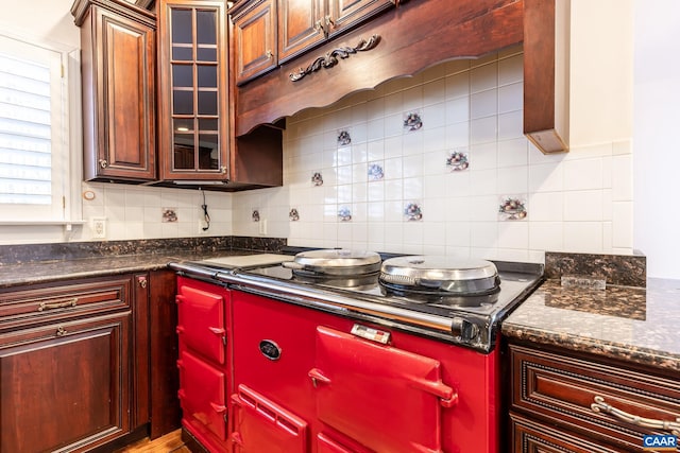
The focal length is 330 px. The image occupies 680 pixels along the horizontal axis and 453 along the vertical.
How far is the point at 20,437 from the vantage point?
1.32 m

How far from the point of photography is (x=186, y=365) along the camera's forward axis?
1.62 metres

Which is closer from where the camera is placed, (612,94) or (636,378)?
(636,378)

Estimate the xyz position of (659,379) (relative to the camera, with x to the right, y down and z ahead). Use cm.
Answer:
(55, 26, 56)

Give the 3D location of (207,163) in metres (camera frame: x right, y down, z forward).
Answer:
(-0.77, -0.37, 1.90)

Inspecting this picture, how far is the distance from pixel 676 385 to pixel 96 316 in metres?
1.93

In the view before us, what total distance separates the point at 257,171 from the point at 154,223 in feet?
2.72

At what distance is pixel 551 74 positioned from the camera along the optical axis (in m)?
0.85

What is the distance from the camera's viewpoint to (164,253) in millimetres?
2162

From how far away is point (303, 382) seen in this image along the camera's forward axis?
1058 millimetres

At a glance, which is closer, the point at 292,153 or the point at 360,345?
the point at 360,345

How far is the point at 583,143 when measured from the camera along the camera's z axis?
1.12 m

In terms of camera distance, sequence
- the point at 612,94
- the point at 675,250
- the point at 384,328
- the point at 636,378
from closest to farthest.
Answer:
the point at 636,378, the point at 384,328, the point at 612,94, the point at 675,250

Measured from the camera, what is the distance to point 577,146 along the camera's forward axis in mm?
1133

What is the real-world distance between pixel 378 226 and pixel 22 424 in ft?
5.68

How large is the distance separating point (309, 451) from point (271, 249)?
4.42 feet

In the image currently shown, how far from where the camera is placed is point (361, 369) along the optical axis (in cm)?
85

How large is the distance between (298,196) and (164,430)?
146 cm

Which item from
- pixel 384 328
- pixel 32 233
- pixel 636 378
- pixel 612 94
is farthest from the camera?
pixel 32 233

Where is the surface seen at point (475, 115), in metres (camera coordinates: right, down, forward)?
(0.56, -0.46, 1.35)

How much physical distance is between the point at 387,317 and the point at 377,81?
2.86 ft

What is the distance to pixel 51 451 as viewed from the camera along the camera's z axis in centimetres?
140
